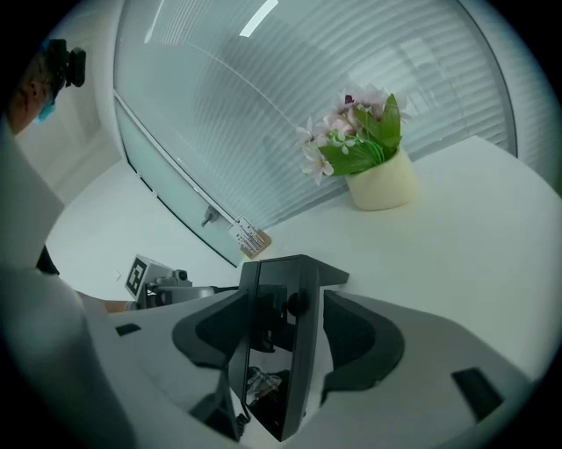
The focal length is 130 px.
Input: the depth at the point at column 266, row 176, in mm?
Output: roughly 449 millimetres
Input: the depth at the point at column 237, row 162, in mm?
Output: roughly 449 millimetres
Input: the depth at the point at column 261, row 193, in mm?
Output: roughly 514 millimetres
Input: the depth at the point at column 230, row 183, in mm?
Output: roughly 539 millimetres
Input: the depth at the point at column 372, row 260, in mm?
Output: roughly 164 millimetres
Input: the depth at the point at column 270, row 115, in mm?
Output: roughly 296 millimetres
